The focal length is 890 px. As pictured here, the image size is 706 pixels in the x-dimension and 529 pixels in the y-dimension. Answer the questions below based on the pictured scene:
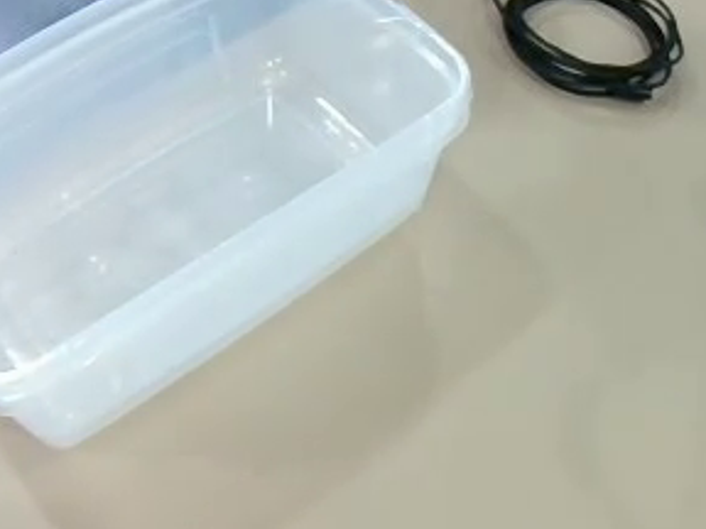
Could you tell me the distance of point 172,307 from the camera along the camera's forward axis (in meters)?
0.417

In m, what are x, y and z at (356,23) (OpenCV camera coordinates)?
(0.000, -0.154, 0.553)

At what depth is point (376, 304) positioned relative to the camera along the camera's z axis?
54.6 centimetres

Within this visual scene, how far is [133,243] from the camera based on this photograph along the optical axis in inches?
21.95

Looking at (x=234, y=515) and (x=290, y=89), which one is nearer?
(x=234, y=515)

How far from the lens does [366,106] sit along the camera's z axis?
0.588 metres

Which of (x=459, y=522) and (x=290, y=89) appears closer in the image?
(x=459, y=522)

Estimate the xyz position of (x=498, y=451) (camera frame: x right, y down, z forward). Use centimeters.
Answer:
(8.2, 10.7, 49.3)

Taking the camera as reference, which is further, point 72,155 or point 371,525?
point 72,155

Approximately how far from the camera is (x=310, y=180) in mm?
589

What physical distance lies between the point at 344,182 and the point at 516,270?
0.522 feet

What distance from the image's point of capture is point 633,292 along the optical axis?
556 mm

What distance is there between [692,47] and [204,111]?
40.3cm

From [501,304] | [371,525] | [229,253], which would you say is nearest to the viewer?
[229,253]

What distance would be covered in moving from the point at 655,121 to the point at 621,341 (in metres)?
0.204

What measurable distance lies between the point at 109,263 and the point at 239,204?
0.303 feet

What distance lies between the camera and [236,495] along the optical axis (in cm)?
47.5

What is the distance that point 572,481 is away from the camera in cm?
48.3

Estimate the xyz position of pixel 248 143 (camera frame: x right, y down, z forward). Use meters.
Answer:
(-0.073, -0.084, 0.606)

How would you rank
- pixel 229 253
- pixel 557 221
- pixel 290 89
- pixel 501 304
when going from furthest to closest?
pixel 290 89, pixel 557 221, pixel 501 304, pixel 229 253

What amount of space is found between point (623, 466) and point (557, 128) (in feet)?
0.866

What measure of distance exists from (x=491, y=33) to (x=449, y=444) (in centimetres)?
35.6

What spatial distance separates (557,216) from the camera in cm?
58.9
